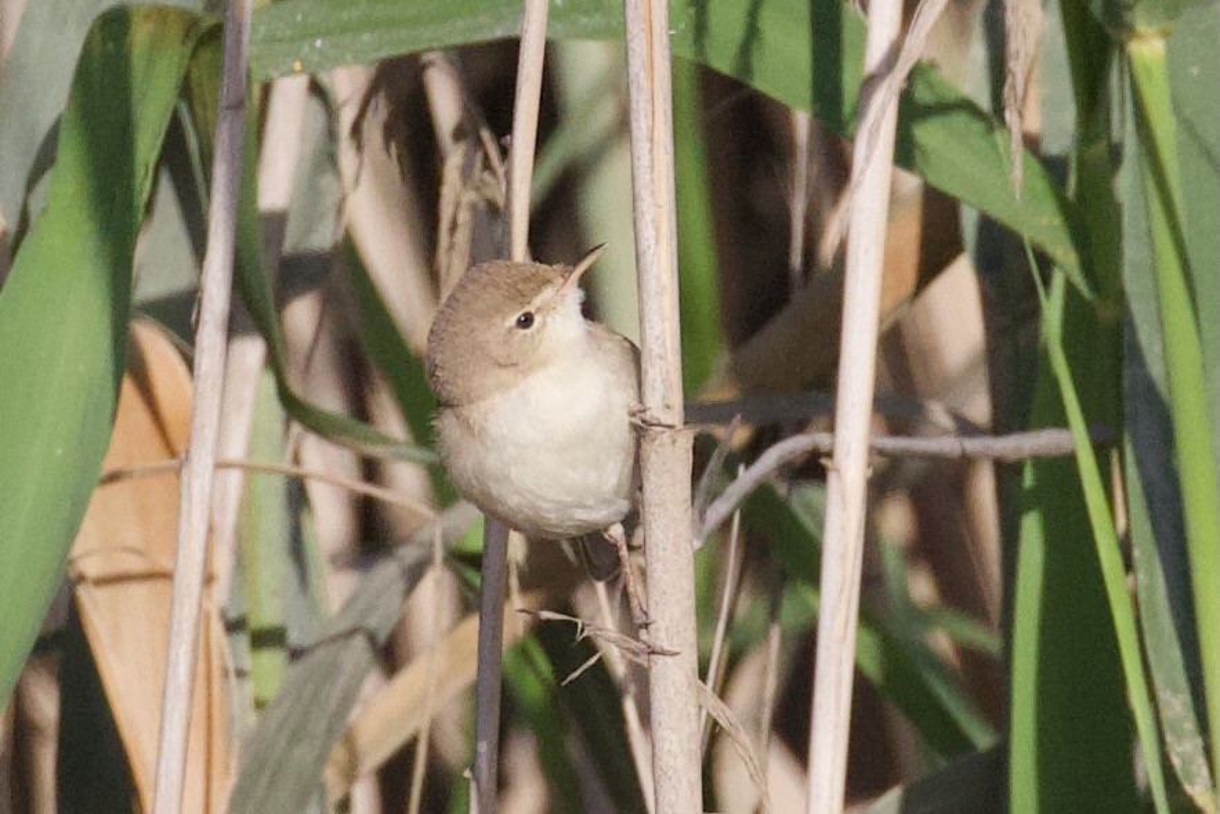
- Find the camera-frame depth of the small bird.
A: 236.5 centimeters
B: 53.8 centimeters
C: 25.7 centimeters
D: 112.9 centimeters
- B
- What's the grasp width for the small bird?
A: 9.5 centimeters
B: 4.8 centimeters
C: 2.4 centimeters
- B
